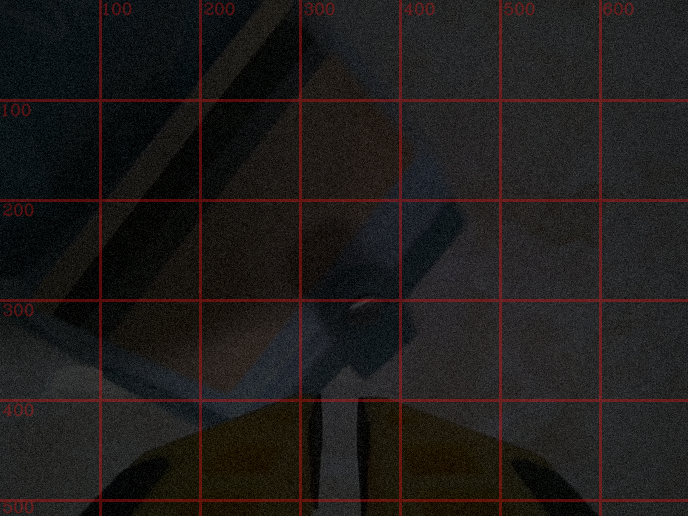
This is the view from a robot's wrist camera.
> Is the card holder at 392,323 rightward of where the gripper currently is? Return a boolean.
True
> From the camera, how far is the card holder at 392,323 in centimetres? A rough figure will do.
12 cm
